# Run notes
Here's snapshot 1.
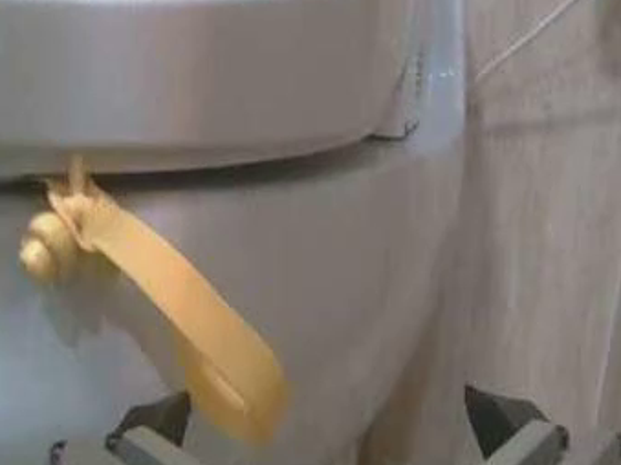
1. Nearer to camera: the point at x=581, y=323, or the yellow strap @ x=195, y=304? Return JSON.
{"value": "yellow strap @ x=195, y=304"}
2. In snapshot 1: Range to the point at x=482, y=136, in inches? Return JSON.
{"value_in": 29.8}
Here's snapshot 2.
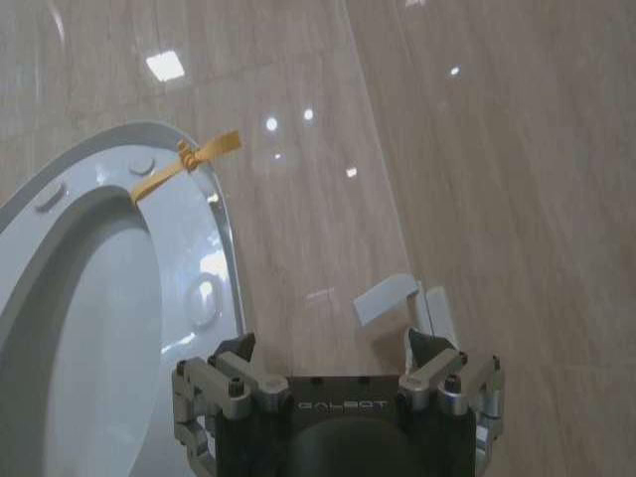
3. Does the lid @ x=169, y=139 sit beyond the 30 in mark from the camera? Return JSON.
{"value": false}
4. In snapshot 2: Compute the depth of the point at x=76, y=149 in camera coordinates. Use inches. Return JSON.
{"value_in": 17.4}
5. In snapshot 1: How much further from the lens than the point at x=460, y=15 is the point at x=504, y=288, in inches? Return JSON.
{"value_in": 6.2}
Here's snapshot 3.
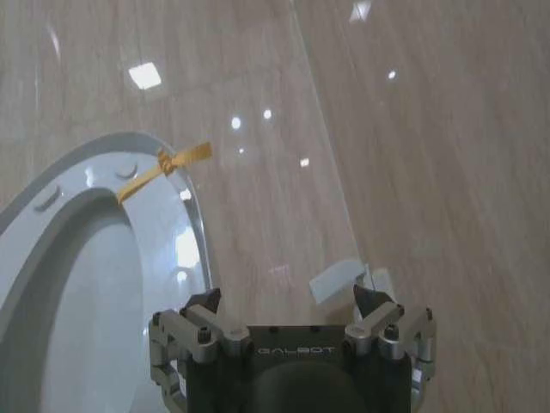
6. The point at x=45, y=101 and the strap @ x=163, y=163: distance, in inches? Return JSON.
{"value_in": 24.1}
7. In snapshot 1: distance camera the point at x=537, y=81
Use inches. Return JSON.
{"value_in": 28.8}
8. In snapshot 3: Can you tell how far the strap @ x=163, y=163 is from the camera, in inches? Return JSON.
{"value_in": 15.0}
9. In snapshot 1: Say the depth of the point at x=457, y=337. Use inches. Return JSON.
{"value_in": 31.0}
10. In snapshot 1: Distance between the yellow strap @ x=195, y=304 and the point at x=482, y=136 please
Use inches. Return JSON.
{"value_in": 24.6}
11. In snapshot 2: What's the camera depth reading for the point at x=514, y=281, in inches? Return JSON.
{"value_in": 13.9}
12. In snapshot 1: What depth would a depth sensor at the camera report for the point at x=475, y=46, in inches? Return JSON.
{"value_in": 29.3}
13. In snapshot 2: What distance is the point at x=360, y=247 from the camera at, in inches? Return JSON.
{"value_in": 26.8}
